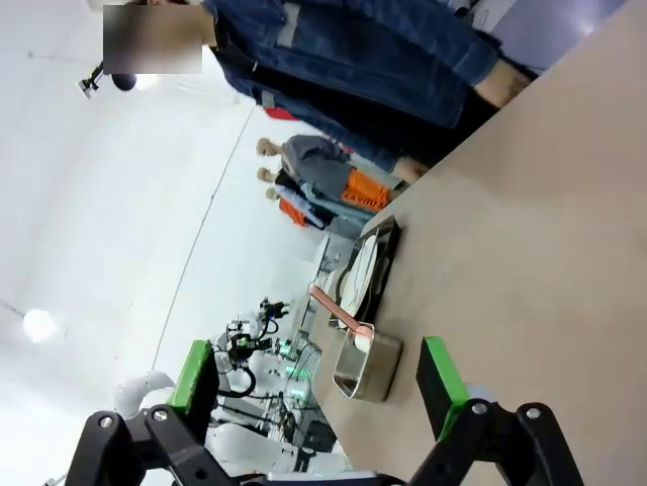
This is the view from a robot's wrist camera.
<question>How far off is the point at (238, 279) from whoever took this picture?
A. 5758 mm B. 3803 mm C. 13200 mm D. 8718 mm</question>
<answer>B</answer>
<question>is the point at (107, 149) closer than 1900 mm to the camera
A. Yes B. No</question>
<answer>B</answer>
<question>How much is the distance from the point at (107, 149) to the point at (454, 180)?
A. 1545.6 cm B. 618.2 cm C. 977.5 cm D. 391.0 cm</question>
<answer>D</answer>
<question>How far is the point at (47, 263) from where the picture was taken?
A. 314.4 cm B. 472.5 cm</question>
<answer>A</answer>
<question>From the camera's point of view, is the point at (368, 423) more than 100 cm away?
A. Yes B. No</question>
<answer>B</answer>
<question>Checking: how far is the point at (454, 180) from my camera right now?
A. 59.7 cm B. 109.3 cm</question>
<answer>A</answer>
